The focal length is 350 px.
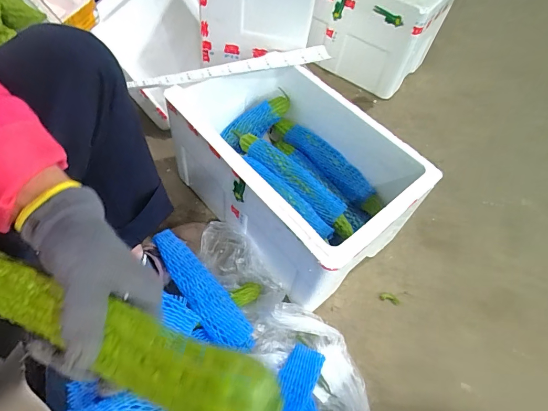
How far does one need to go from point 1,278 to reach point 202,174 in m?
0.448

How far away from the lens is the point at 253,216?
62.0cm

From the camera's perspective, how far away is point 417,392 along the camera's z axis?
628mm

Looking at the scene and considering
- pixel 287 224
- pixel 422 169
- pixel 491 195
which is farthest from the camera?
pixel 491 195

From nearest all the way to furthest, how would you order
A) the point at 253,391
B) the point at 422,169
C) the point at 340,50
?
1. the point at 253,391
2. the point at 422,169
3. the point at 340,50

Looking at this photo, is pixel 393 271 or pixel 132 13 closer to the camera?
pixel 393 271

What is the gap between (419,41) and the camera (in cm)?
99.3

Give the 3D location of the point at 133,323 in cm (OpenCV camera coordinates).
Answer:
(-8.5, 7.2, 21.5)

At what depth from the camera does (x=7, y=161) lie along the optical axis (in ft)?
0.891

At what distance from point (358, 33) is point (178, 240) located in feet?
2.645

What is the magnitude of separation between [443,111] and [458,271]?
58.3cm

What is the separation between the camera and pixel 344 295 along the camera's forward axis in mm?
713

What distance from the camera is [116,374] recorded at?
200 millimetres

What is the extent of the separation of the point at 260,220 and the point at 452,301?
0.449 metres

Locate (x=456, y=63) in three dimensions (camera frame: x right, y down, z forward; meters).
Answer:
(0.686, -0.534, 1.326)

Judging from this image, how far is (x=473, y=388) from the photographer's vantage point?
2.090 feet

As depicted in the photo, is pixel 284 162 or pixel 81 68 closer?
pixel 81 68

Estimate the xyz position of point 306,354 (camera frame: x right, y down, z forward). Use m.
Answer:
(0.056, 0.258, 0.614)

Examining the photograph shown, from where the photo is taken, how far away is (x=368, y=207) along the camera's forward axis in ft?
2.397

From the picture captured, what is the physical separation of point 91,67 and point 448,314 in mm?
741

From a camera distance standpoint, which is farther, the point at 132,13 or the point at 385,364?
the point at 132,13

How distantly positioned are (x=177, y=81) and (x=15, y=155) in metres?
0.431

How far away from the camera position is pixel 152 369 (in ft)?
0.610
